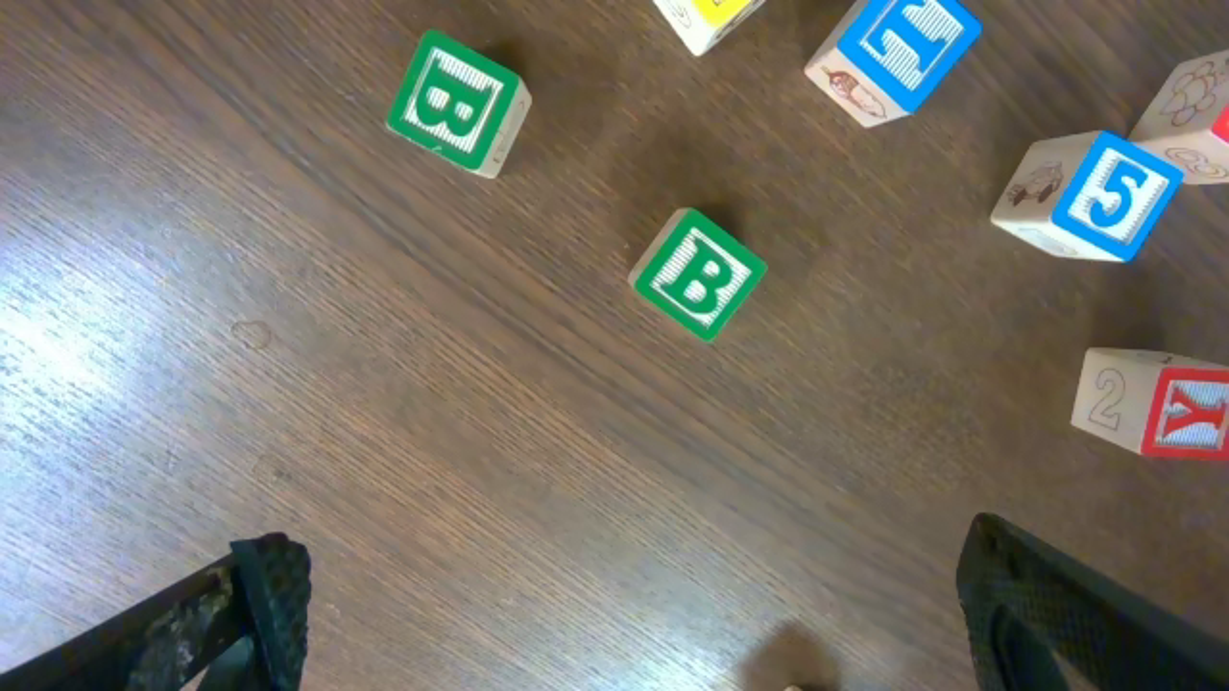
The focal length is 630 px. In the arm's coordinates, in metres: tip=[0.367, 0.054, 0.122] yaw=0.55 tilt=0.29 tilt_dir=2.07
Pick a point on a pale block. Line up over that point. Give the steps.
Pale block: at (1149, 394)
Where the gripper would land: (608, 378)
Gap right in the picture ≈ 0.173 m
Gap up in the picture ≈ 0.002 m
Picture right, in the arm's axes = (cos(yaw), sin(yaw)) = (cos(0.55), sin(0.55)) = (0.853, 0.523)
Picture up, in the arm's axes = (-sin(yaw), cos(yaw)) = (-0.523, 0.853)
Move = gap right × picture right + gap up × picture up = 0.173 × (0.853, 0.523) + 0.002 × (-0.523, 0.853) = (0.147, 0.092) m
Goal = tip + move = (0.367, 0.054) + (0.147, 0.092) = (0.514, 0.146) m
Distance to move = √(0.147² + 0.092²) = 0.173 m
Lined up to begin with (within 0.02 m)? 0.173 ≥ 0.02, so no
